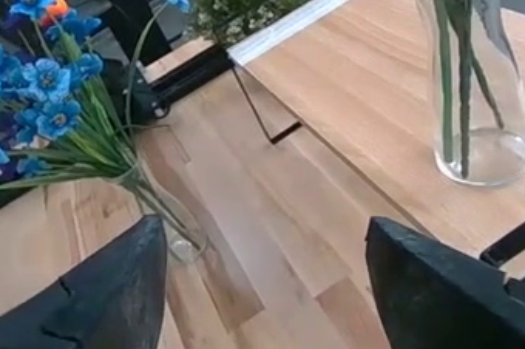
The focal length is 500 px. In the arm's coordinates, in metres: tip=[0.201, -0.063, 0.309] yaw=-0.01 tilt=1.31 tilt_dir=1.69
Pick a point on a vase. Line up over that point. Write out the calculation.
Vase: at (484, 127)
Spot straight below the gripper: below the image
Error right in the image ≈ 0.089 m
Error up in the image ≈ 0.161 m
Image right, in the arm's axes = (cos(yaw), sin(yaw)) = (cos(-0.01), sin(-0.01)) = (1.000, -0.010)
Image up, in the arm's axes = (-sin(yaw), cos(yaw)) = (0.010, 1.000)
Move = error right × image right + error up × image up = 0.089 × (1.000, -0.010) + 0.161 × (0.010, 1.000) = (0.091, 0.160) m
Goal = tip + move = (0.201, -0.063) + (0.091, 0.160) = (0.292, 0.097) m
Length of the move = √(0.091² + 0.160²) = 0.184 m
Already lined up (within 0.02 m)? 0.184 ≥ 0.02, so no
